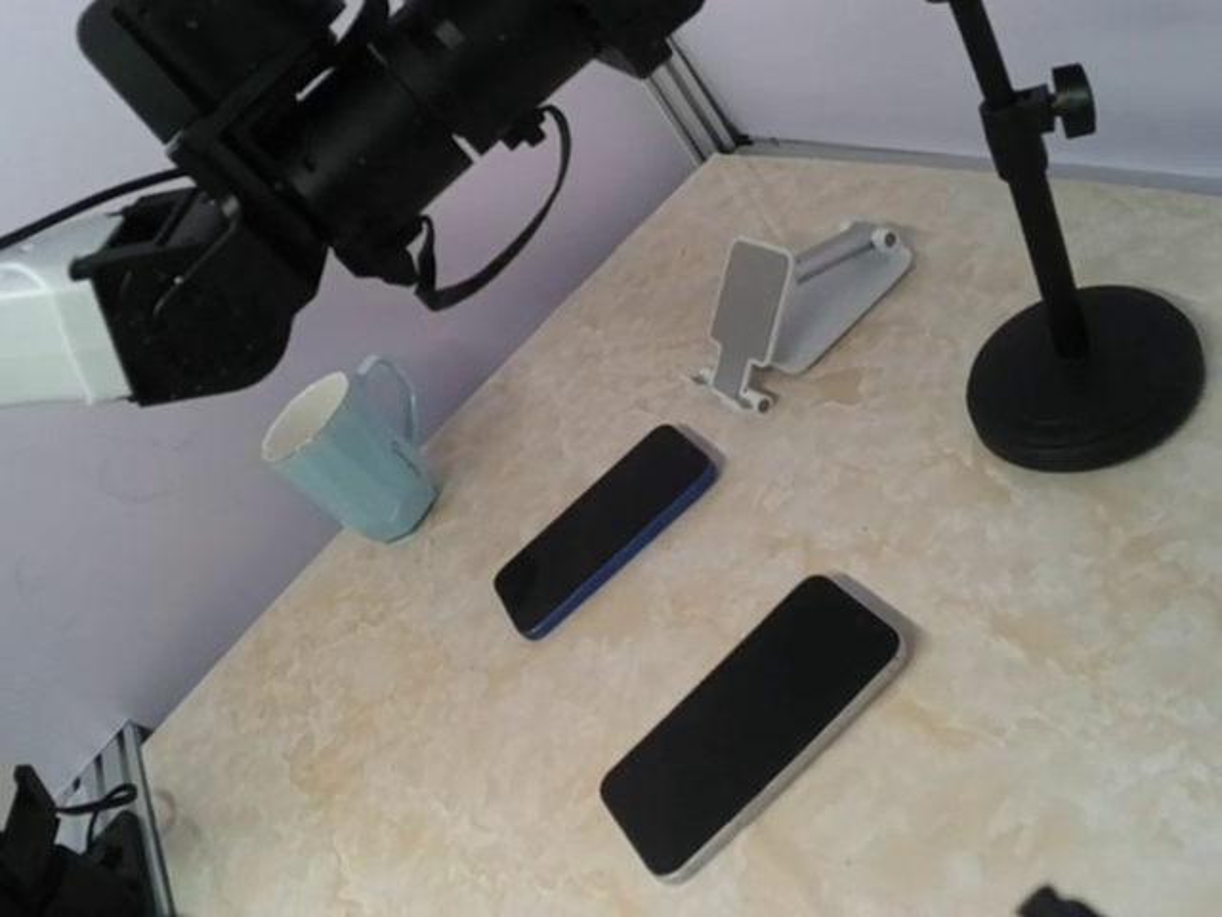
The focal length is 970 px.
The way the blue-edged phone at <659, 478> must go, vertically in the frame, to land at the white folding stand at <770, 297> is up.
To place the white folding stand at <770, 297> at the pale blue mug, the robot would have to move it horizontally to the left in the image.
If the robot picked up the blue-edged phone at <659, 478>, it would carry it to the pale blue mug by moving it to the left in the frame.
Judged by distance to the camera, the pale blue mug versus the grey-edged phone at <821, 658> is farther.
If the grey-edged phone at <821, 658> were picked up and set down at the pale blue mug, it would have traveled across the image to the left.
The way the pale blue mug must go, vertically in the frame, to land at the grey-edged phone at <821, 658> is down.
